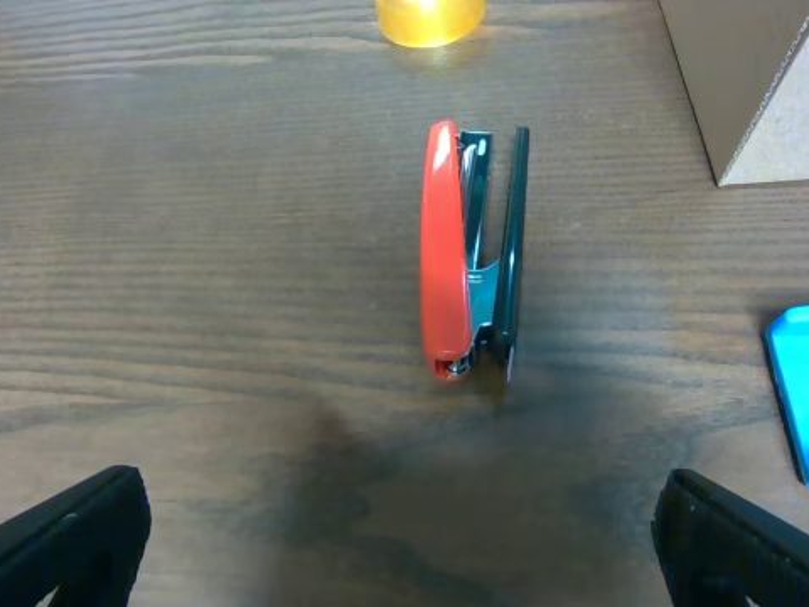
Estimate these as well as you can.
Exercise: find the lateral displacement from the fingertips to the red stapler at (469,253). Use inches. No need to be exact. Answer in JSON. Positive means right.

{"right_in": 1}

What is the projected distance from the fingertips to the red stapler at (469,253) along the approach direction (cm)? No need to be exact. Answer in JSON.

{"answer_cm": 11}

